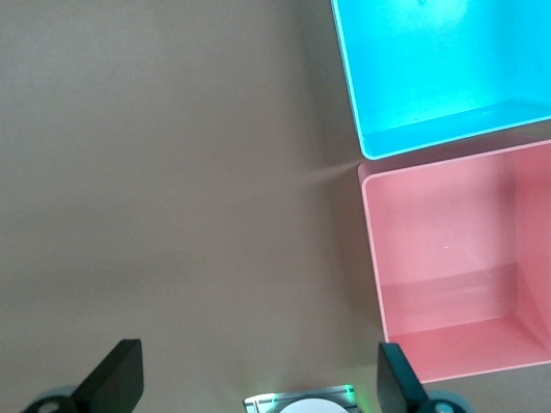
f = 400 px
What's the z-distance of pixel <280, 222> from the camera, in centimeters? around 60 centimeters
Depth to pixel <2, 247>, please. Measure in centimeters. around 63 centimeters
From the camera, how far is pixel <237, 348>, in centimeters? around 68 centimeters
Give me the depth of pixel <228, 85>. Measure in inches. around 21 inches
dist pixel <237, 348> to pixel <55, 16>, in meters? around 0.55 meters
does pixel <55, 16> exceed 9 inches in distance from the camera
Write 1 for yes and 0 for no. 1
